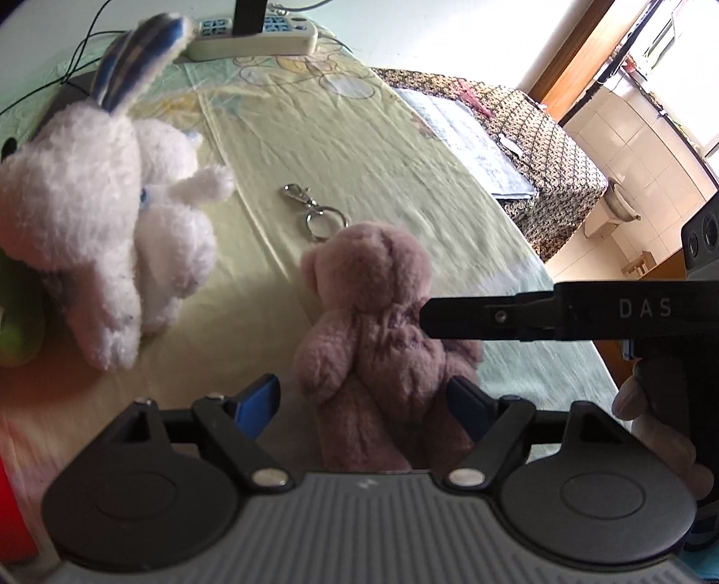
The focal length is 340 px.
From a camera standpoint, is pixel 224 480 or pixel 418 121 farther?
pixel 418 121

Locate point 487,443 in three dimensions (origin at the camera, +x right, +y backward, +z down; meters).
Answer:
(0.028, -0.072, 0.035)

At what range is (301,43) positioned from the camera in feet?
1.05

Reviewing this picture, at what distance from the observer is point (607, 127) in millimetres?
1692

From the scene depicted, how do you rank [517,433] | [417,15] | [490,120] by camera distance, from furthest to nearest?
[490,120], [417,15], [517,433]

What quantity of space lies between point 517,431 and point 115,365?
0.528 ft

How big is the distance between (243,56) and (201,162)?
213 mm

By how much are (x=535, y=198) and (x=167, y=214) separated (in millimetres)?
637

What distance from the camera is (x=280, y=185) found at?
0.23m

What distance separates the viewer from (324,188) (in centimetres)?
24.0

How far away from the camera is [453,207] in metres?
0.27

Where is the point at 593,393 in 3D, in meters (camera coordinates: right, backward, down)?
(0.189, -0.229, 0.081)

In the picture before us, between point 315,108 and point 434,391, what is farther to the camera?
point 315,108

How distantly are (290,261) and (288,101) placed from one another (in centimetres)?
18.9

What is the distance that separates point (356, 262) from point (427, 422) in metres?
0.08

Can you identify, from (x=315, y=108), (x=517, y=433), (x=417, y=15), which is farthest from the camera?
(x=417, y=15)

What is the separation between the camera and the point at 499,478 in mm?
62

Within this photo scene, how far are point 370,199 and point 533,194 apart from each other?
0.44 metres

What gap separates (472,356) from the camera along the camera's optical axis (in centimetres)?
16.3

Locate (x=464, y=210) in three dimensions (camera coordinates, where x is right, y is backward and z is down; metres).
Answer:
(0.082, -0.278, -0.077)

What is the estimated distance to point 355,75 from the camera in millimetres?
346

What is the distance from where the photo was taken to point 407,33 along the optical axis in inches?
22.81

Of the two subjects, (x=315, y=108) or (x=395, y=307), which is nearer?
(x=395, y=307)
